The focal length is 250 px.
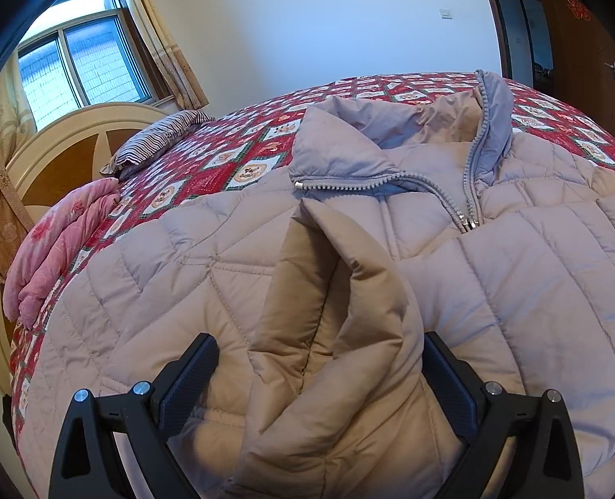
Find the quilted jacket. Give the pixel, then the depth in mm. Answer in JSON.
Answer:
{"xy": [516, 269], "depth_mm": 81}

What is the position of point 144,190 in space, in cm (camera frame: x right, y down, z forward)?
(-43.6, -16.4, 55.1)

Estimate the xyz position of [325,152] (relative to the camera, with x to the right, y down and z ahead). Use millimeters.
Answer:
(13, -72, 175)

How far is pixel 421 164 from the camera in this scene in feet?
0.619

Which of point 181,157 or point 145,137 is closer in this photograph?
point 181,157

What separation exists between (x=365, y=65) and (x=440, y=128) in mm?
1829

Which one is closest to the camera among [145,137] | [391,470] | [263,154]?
[391,470]

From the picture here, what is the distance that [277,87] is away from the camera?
1.709m

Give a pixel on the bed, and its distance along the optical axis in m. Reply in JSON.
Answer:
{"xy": [240, 148], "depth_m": 0.449}

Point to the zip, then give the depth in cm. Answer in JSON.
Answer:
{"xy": [469, 222], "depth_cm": 12.5}

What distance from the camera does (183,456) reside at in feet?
0.223

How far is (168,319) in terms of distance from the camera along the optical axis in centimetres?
12.1

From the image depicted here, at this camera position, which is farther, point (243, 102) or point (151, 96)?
point (243, 102)

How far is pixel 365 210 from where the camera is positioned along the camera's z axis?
0.504ft

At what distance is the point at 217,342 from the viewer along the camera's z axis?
0.365 feet

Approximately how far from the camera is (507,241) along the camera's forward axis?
0.095 meters

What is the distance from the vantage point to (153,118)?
119.0 centimetres

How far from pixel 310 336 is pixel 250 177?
0.292m

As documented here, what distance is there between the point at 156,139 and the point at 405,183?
1.188 m

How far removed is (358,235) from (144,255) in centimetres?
16.1
